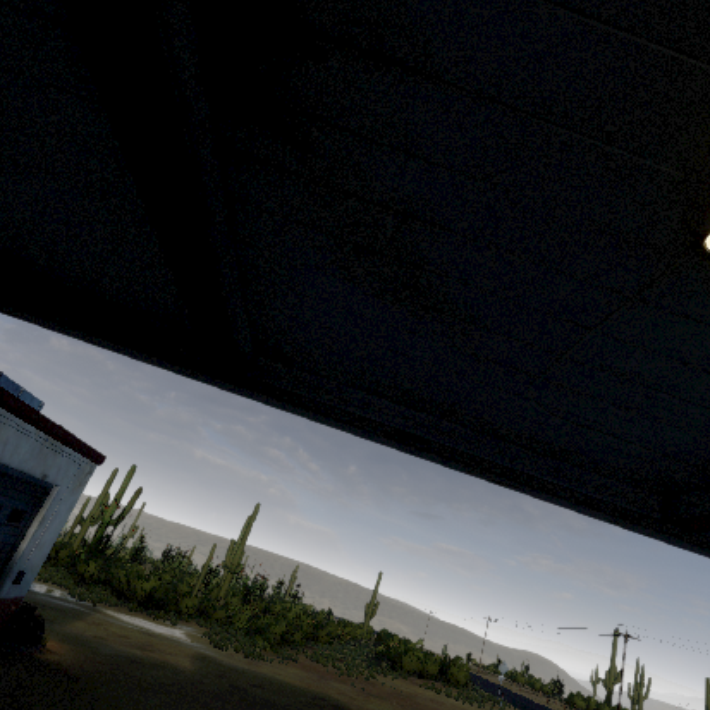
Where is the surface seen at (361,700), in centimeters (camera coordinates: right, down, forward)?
(40, 1376, 2243)

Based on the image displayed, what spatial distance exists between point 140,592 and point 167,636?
7208 millimetres

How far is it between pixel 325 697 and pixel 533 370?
21710 mm

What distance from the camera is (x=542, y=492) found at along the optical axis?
4091mm

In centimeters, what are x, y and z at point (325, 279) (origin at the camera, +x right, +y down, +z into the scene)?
(-14, -40, 293)

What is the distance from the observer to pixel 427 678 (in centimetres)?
3835

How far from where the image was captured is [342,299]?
306cm

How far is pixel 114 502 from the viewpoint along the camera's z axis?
41.0m

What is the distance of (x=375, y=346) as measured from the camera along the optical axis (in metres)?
3.47

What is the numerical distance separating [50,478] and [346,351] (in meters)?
11.3

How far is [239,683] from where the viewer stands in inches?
711

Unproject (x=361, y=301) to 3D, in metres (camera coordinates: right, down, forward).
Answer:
(0.05, -0.30, 3.01)

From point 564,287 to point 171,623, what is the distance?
32.5 meters

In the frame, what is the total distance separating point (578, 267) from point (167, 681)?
16.5 meters

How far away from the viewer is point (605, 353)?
8.63 feet

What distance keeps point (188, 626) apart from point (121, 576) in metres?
8.22

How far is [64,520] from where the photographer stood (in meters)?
14.1

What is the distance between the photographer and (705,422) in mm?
2906
